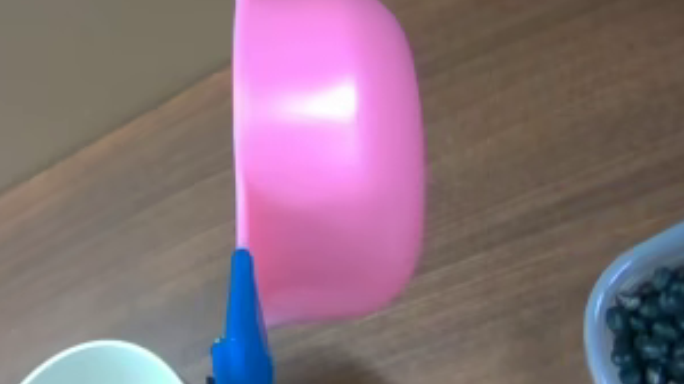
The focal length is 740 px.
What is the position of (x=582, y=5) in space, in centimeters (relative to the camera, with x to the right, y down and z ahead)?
(14.6, -11.5, 46.8)

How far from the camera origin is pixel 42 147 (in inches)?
24.50

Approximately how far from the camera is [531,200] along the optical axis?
43.0 cm

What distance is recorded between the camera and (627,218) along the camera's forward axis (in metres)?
0.403

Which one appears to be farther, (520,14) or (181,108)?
(181,108)

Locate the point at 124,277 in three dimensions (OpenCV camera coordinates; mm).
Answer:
(-163, 64, 545)

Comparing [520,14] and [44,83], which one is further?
[44,83]

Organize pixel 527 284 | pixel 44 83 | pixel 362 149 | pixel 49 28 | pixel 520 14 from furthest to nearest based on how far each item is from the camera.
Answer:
pixel 44 83 → pixel 49 28 → pixel 520 14 → pixel 527 284 → pixel 362 149

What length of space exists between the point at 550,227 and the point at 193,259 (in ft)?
0.796

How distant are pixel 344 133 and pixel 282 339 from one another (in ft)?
1.163

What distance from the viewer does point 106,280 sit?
552 millimetres

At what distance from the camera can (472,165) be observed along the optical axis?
0.455 m

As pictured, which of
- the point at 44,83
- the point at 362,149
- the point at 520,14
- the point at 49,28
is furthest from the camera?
the point at 44,83

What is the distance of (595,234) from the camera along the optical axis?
1.333 feet

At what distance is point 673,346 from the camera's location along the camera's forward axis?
304 mm

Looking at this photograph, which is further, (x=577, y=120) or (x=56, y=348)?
(x=56, y=348)

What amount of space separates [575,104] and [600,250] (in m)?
0.090

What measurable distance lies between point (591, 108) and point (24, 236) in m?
0.461

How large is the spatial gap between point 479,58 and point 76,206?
0.346m

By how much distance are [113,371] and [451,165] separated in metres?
0.233

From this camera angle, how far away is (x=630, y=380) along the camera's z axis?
0.998 ft

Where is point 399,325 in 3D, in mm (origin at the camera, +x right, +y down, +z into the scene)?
(31, 76, 434)

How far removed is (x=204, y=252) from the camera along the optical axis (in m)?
0.520
